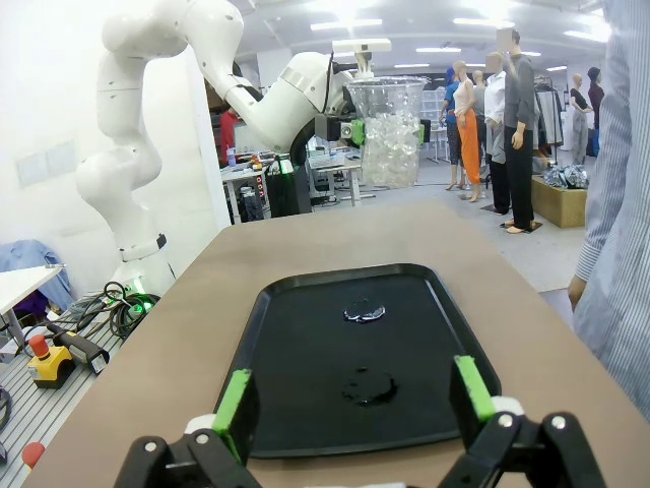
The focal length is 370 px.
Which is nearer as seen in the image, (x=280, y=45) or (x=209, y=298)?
(x=209, y=298)

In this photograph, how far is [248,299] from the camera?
548mm

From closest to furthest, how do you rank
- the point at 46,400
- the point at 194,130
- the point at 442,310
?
1. the point at 442,310
2. the point at 46,400
3. the point at 194,130

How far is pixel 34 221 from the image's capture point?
1.98 meters

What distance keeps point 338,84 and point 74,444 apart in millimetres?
536

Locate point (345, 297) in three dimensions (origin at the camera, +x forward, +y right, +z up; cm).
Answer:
(50.1, 3.7, -5.7)

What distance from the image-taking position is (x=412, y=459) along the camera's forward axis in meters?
0.24

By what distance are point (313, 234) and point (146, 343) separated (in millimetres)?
434

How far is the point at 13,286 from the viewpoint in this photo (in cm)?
88.3

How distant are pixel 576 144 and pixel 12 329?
19.460 ft

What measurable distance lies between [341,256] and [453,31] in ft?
18.30

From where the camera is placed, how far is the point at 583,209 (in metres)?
2.77

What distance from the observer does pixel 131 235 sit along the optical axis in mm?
778

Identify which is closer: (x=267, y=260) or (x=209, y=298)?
(x=209, y=298)

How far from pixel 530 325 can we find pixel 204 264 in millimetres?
606

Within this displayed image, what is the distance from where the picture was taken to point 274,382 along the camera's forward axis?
0.36 meters

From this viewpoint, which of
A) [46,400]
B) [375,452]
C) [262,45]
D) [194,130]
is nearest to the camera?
[375,452]

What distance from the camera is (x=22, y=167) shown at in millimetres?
1843

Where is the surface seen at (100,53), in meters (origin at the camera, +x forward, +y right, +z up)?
(1.584, -1.213, 1.122)

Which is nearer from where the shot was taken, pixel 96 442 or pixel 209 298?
pixel 96 442

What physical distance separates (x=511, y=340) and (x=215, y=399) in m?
0.31

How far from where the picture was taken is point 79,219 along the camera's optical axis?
196.4 cm

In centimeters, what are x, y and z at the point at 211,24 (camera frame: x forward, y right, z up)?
(54.7, -18.8, 40.6)
